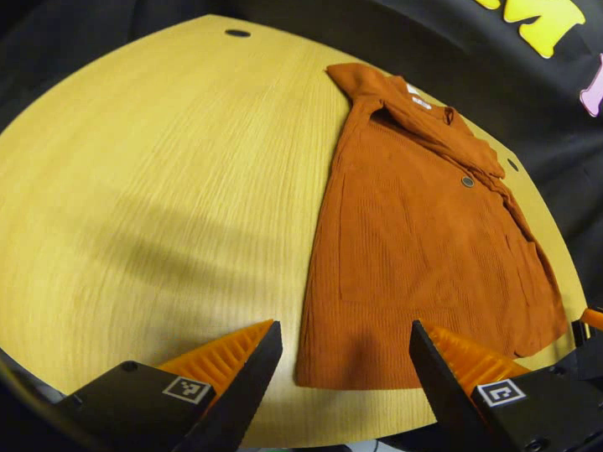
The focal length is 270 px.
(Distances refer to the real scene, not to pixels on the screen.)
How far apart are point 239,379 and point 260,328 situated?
0.046m

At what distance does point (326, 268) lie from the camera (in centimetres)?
19.3

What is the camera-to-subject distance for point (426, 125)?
36.8 cm

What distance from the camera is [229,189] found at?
201 millimetres

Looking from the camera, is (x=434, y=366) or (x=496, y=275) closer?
(x=434, y=366)

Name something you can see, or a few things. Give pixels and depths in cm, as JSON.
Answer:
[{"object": "garment", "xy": [419, 247], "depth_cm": 24.4}, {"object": "bench", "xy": [155, 205], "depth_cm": 16.9}]

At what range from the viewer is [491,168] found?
0.419m

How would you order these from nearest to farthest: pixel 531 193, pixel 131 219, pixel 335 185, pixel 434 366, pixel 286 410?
pixel 434 366 → pixel 286 410 → pixel 131 219 → pixel 335 185 → pixel 531 193

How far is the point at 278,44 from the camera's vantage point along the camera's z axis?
413mm

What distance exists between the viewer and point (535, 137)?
2.002ft

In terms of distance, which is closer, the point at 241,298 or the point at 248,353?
the point at 248,353

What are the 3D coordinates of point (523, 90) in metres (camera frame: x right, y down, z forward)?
(0.611, -0.449, 0.472)

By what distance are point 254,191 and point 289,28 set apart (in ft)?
1.802

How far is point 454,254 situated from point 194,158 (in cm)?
27.8

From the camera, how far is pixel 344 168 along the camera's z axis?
262mm

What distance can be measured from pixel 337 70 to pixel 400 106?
0.431ft

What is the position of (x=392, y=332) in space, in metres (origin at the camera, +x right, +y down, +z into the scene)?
(0.065, 0.092, 0.179)

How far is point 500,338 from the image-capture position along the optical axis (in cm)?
20.9
